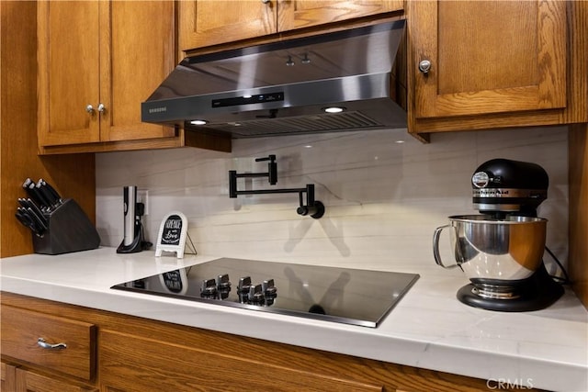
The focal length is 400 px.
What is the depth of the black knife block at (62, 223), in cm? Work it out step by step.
Endpoints: (32, 236), (100, 237)
Physical size ≈ 29.5 cm
Apparent size = √((100 - 32)² + (237 - 236)²) = 68 px
Distance = focal length × physical size / apparent size = 400 × 29.5 / 68 = 173.5 cm
